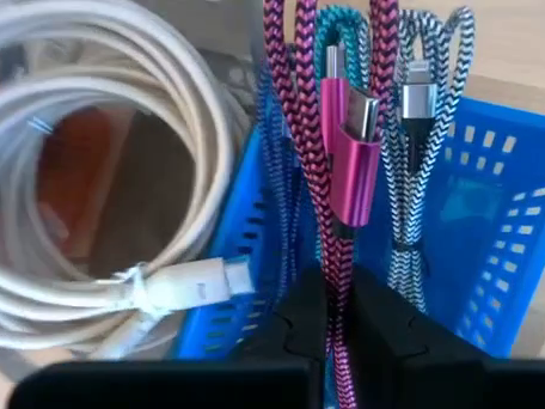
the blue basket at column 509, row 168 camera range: 15.5 cm
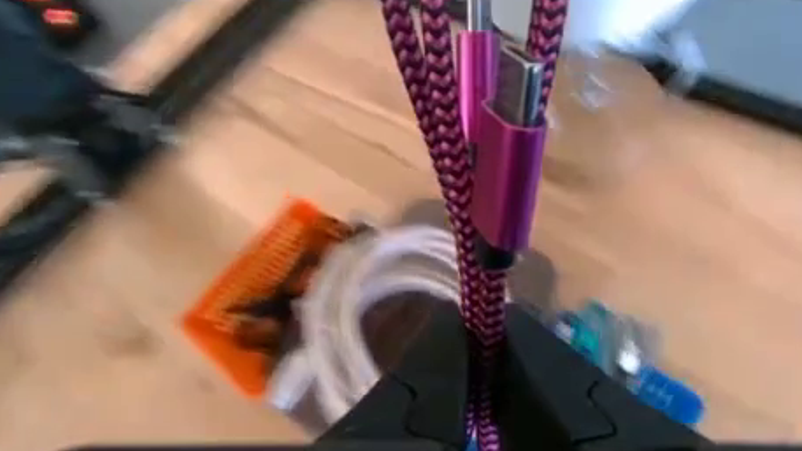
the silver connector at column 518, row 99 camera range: 8.1 cm
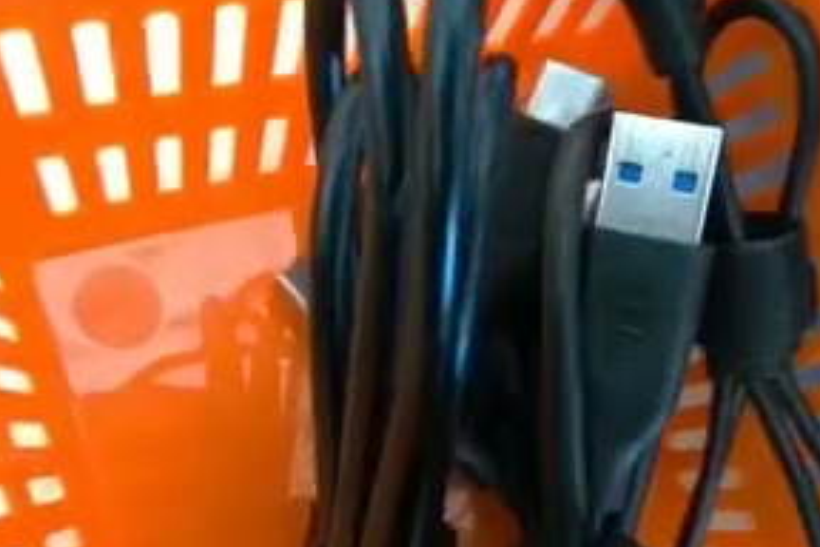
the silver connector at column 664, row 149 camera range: 10.2 cm
